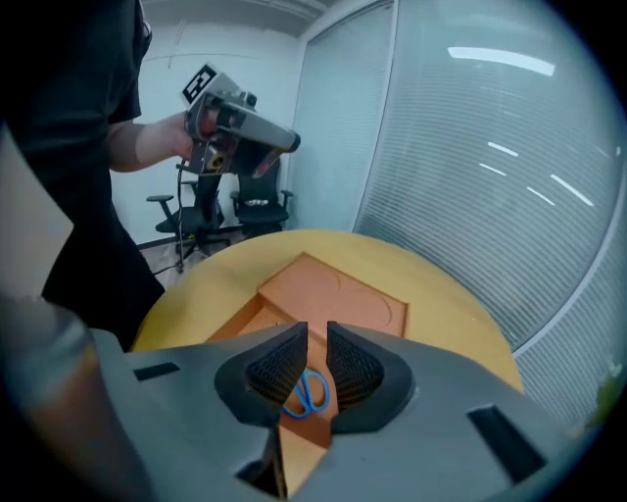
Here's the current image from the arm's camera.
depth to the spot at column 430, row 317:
31.5 cm
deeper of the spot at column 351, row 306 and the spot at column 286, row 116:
The spot at column 286, row 116
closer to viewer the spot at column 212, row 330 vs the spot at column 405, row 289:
The spot at column 212, row 330
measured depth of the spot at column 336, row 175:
99.7 cm
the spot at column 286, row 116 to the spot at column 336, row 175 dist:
108.5 cm
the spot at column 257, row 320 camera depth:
24.5 cm
